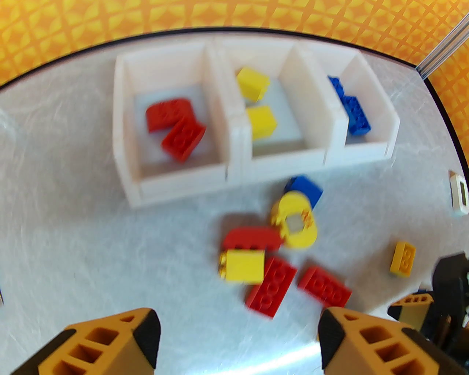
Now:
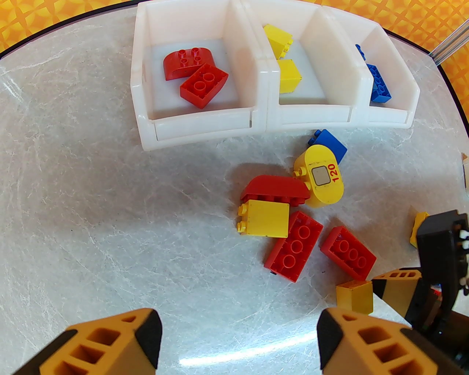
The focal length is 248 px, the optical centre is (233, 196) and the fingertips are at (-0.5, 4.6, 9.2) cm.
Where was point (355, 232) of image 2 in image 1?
[332, 269]
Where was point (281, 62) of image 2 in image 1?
[256, 110]
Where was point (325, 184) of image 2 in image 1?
[299, 231]
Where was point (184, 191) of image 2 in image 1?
[170, 242]
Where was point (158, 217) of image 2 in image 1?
[149, 265]
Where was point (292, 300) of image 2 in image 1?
[272, 332]
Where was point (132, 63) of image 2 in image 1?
[113, 127]
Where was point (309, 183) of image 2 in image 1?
[283, 231]
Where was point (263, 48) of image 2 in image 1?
[235, 105]
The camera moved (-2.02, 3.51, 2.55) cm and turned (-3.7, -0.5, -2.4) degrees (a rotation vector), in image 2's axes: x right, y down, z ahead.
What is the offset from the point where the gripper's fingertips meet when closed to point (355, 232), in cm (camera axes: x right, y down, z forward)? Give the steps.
In image 1: (332, 269)
Lens distortion: too large to triangulate
Depth by eye ≈ 26.4 cm
Right of the camera ≈ 14.6 cm
Down from the camera ≈ 4.3 cm
Offset = (right, down, depth) - fingertips = (14.6, 4.3, 26.4) - (-0.5, 4.6, 9.2) = (15.1, -0.3, 17.2) cm
If I closed now, would that point be between the fingertips? no
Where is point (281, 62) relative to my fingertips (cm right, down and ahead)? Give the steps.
In image 1: (256, 110)
Lens distortion: too large to triangulate
Depth by eye ≈ 25.4 cm
Right of the camera ≈ 5.7 cm
Down from the camera ≈ -15.9 cm
Offset = (right, down, depth) - fingertips = (5.7, -15.9, 25.4) - (-0.5, 4.6, 9.2) = (6.2, -20.5, 16.2) cm
If I closed now, would that point be between the fingertips? no
